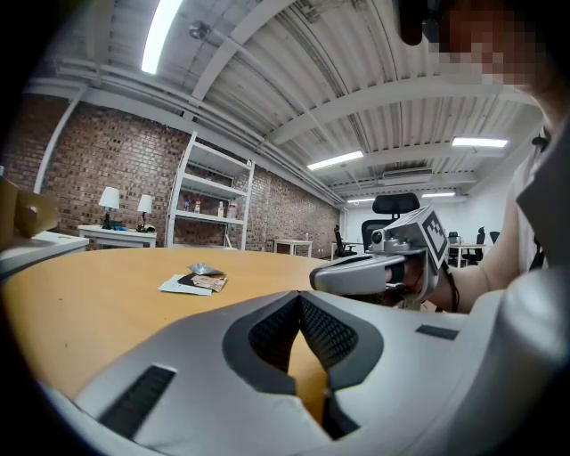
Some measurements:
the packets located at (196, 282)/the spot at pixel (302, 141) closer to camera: The packets located at (196, 282)
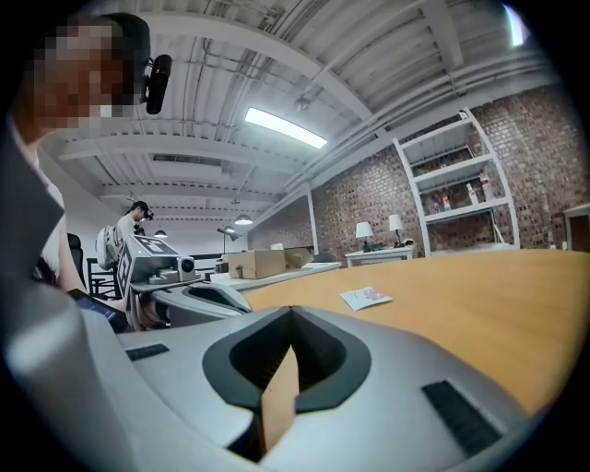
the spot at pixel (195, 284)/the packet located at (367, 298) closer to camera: The spot at pixel (195, 284)
